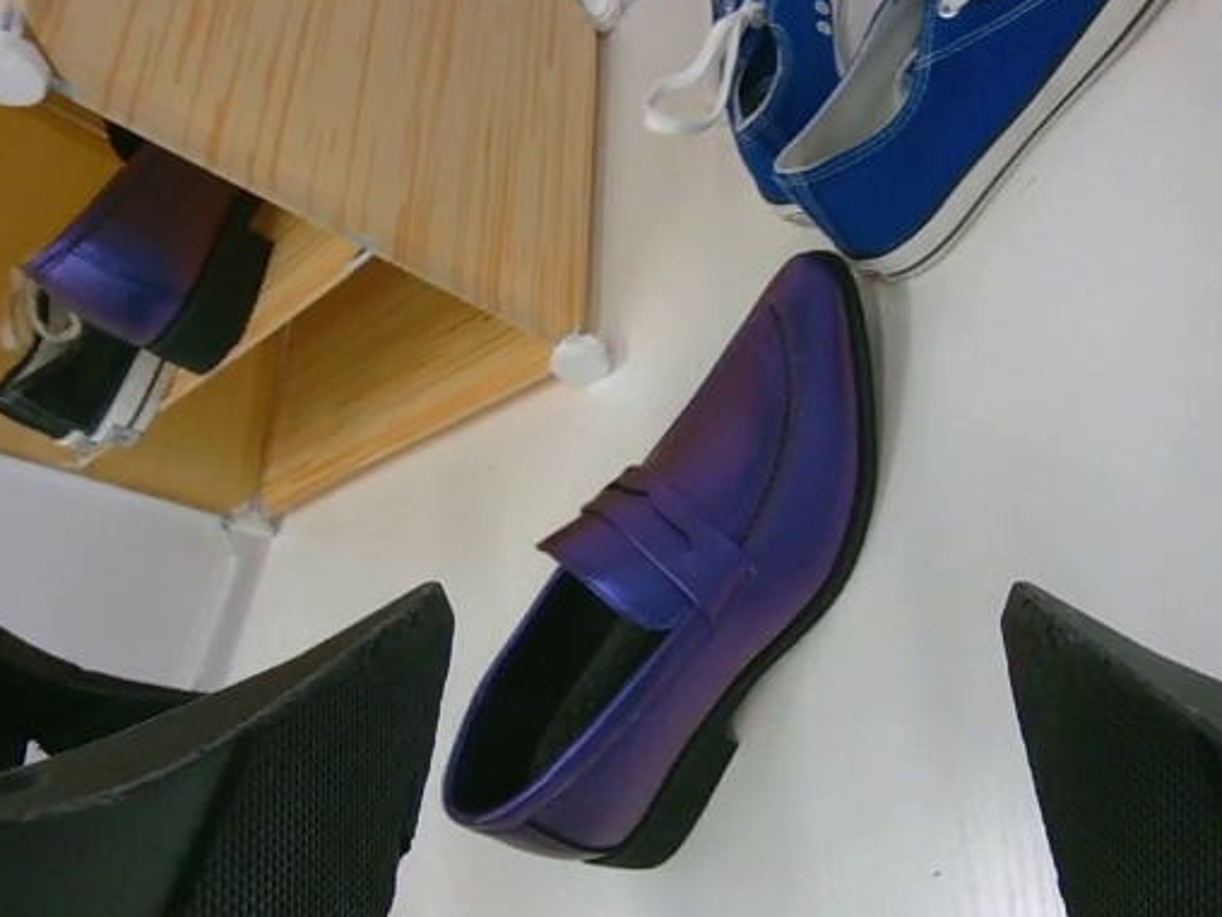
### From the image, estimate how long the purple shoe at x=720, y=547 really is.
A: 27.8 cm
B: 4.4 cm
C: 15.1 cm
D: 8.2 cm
A

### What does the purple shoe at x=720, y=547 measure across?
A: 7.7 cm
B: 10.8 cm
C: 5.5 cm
B

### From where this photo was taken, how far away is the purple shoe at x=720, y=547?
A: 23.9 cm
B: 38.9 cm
B

